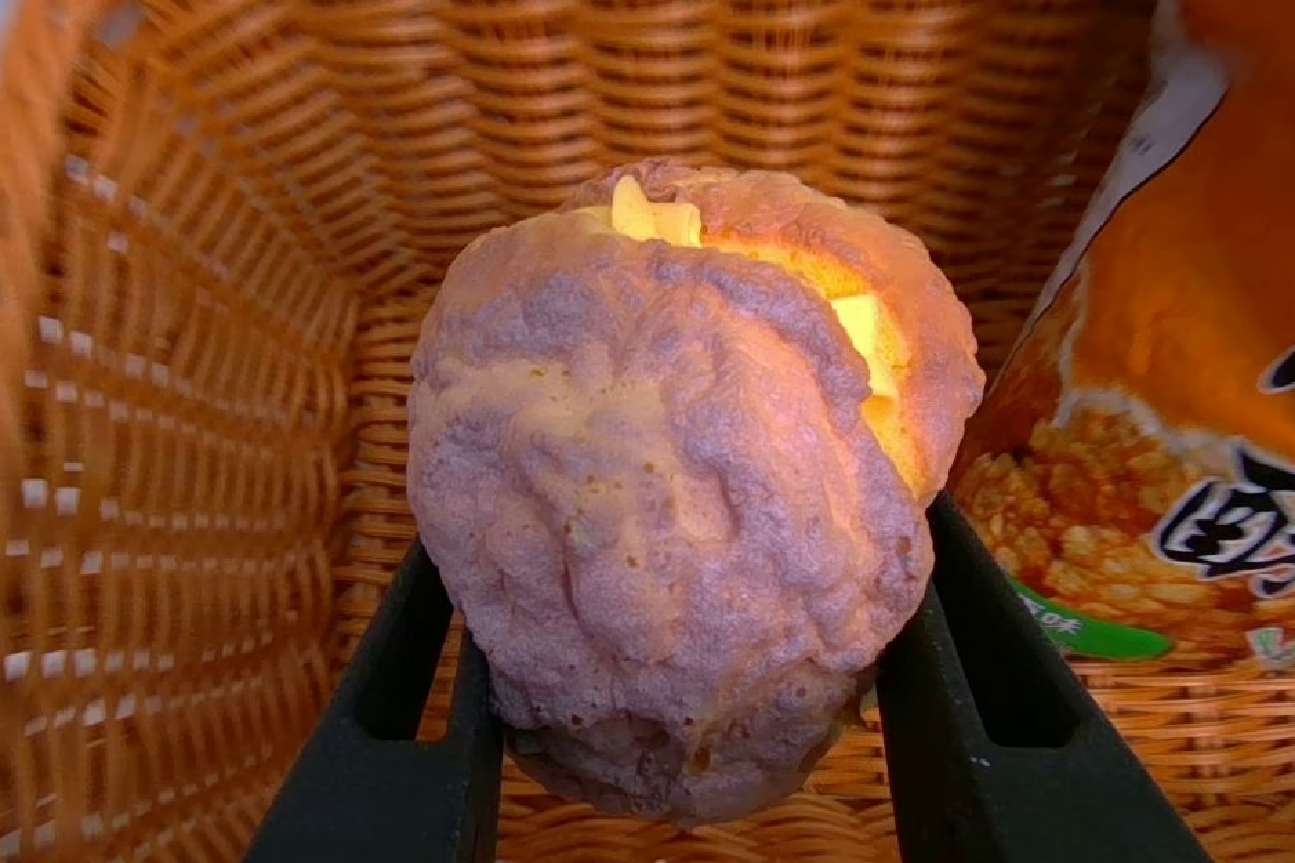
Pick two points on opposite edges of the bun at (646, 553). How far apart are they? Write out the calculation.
True size ≈ 7.7 cm
Endpoints: (577, 799), (753, 172)
Size in the image = √((753 − 577)² + (799 − 172)²) = 651 px
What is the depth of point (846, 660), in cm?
9.4
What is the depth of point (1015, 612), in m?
0.100
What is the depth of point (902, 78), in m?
0.163
